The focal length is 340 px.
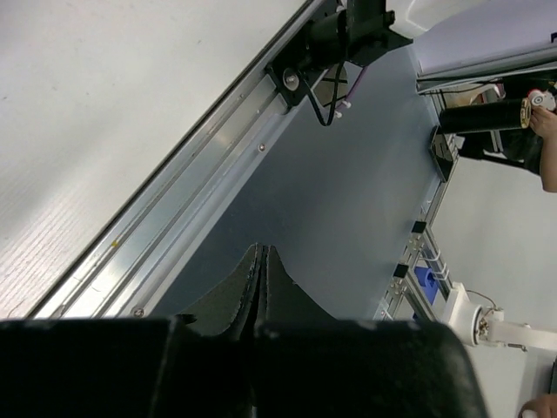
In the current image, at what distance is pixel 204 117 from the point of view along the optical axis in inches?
15.38

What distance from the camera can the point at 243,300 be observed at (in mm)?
86

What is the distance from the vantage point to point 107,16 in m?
0.31

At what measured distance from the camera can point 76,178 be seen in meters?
0.30

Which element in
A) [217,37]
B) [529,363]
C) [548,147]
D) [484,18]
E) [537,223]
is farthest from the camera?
[537,223]

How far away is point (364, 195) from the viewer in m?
0.62

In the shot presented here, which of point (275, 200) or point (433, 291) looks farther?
point (433, 291)

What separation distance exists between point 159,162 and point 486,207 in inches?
103.16

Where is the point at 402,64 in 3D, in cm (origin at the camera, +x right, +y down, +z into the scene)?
(25.6, -30.3, 69.1)

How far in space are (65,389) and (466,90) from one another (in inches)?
37.20

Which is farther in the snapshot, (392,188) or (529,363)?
(529,363)

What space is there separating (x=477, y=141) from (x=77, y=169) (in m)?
1.60

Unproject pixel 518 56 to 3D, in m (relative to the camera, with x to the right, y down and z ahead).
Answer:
(0.442, -0.287, 0.619)

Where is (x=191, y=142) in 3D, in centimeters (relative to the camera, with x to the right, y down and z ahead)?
(-9.3, -7.7, 37.6)

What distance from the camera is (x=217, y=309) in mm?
80

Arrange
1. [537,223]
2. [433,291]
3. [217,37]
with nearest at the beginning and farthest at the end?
1. [217,37]
2. [433,291]
3. [537,223]

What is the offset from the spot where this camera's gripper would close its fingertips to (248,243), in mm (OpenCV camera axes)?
(-31, 22, 293)

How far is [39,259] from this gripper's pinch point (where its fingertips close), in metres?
0.24

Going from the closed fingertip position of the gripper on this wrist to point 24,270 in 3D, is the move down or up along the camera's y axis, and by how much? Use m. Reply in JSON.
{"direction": "down", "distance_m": 0.030}

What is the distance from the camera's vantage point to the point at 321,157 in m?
0.53

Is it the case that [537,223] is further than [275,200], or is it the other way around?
[537,223]

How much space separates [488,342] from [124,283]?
88.5cm

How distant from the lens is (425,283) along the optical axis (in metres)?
0.81

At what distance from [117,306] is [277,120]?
0.30 metres

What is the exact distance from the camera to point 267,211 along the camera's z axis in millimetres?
462

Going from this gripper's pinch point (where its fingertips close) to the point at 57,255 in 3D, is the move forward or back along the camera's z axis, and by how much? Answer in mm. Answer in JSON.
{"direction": "forward", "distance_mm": 144}

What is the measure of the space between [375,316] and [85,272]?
0.55 m
